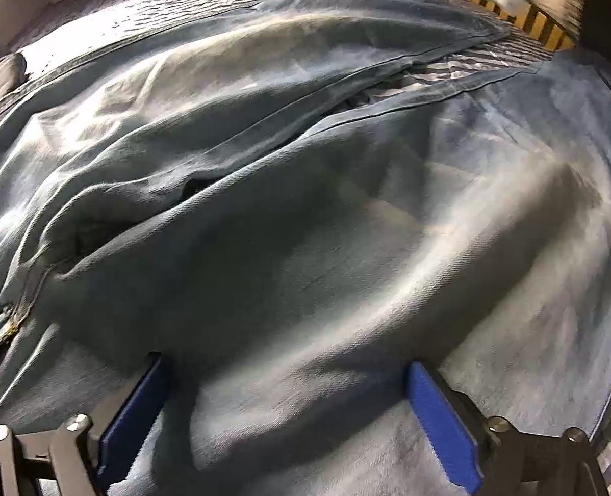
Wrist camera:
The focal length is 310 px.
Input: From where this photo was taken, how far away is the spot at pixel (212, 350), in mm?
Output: 109 mm
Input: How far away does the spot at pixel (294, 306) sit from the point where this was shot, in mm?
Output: 120 mm
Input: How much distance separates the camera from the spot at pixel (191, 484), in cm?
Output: 8.2 cm
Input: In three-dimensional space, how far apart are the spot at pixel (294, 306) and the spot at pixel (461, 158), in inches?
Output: 5.5 in
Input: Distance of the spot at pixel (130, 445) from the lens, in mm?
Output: 67 mm
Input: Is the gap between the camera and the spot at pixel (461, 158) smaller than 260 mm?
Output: yes
